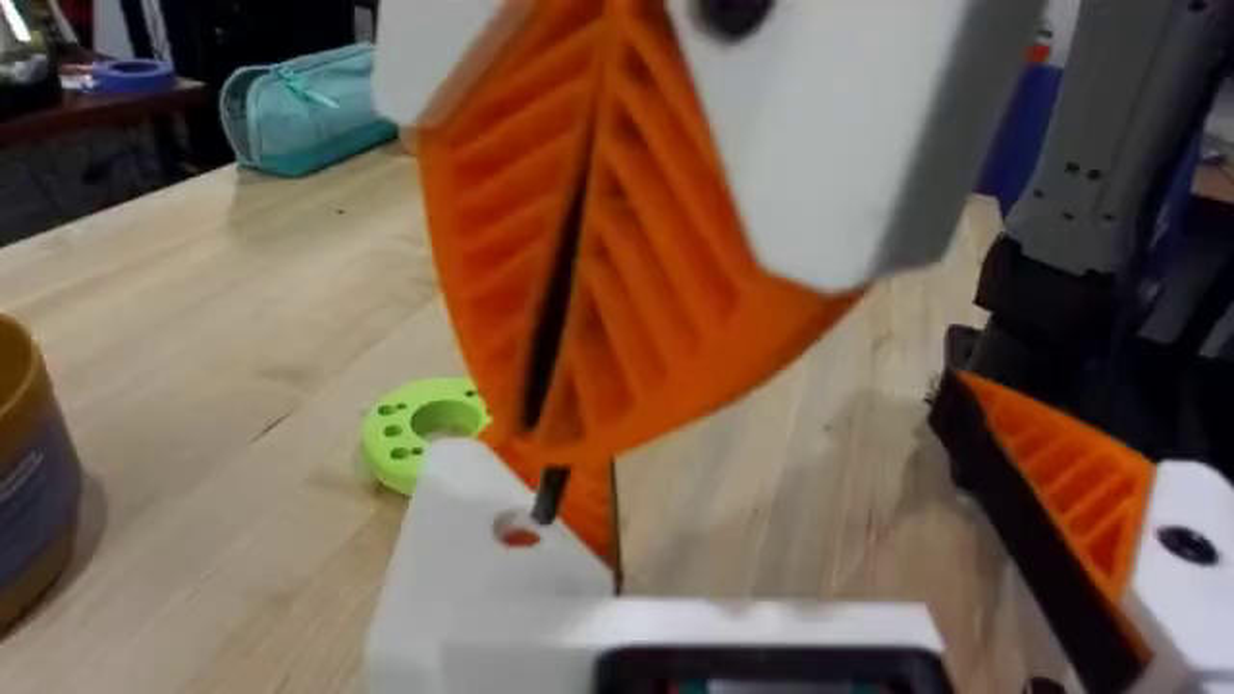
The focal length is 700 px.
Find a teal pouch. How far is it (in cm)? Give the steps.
Location: (309, 106)
Edges: (290, 61), (322, 168)
Size in pixels = √((322 − 290)² + (168 − 61)²) = 112 px
Actual size ≈ 10.3 cm
Depth = focal length × actual size ÷ size in pixels = 700 × 10.3 ÷ 112 = 64.4 cm
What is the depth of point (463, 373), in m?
0.446
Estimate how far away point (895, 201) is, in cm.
8.4
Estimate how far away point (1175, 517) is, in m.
0.172
